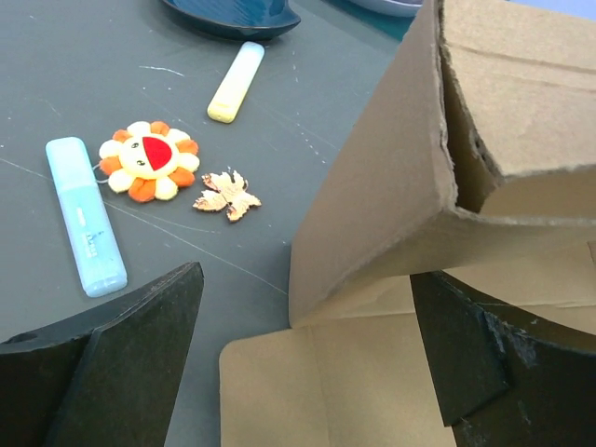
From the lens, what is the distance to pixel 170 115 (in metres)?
0.31

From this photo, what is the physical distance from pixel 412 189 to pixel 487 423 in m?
0.06

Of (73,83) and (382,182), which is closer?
(382,182)

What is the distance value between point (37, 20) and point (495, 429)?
18.05 inches

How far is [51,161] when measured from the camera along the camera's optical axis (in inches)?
9.38

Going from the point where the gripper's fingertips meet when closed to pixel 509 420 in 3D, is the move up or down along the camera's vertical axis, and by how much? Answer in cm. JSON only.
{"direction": "down", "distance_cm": 2.3}

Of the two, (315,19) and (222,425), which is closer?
(222,425)

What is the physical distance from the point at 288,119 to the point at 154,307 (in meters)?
0.26

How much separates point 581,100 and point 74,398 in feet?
0.43

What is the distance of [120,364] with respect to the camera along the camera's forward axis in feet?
0.28

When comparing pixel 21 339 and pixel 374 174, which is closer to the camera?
pixel 21 339

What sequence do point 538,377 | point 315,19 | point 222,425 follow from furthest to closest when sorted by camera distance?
point 315,19 → point 222,425 → point 538,377

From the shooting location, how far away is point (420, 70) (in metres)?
0.09

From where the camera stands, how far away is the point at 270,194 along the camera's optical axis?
28.2 cm

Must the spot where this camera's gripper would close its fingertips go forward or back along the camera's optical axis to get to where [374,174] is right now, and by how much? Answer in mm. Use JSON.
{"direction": "back", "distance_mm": 35}

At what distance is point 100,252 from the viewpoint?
0.699 ft

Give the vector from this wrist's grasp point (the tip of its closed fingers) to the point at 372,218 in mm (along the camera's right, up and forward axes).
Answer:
(20, 21, -38)

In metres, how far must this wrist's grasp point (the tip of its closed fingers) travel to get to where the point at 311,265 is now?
0.04

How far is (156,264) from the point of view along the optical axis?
230mm

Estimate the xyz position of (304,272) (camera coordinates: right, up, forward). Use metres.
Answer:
(0.001, -0.026, 0.198)

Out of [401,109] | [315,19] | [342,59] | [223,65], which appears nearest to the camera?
[401,109]

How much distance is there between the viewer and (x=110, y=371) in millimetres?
82

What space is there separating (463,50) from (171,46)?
35.0 centimetres

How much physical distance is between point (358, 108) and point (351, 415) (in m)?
0.28

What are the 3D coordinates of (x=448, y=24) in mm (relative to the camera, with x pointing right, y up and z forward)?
(37, 51, 91)

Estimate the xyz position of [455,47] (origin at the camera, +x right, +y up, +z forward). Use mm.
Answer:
(38, 43, 89)

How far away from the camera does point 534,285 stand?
10.70 inches
